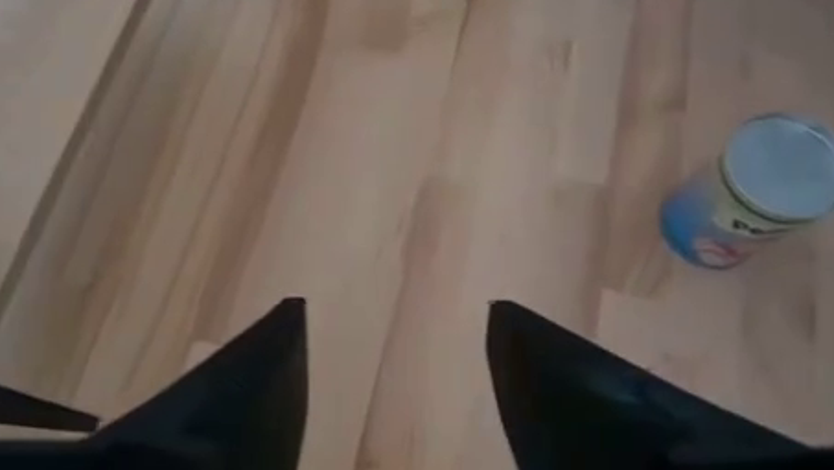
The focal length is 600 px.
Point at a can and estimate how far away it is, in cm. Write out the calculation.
Position in the image: (777, 179)
Edges: (728, 143), (779, 236)
Size in pixels = sqrt((779 - 728)^2 + (236 - 143)^2) = 106 px
Actual size: about 6.3 cm
Depth = focal length * actual size / size in pixels = 600 * 6.3 / 106 = 35.7 cm
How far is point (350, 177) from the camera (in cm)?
47.2
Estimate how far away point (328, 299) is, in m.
0.44
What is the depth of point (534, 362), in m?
0.08
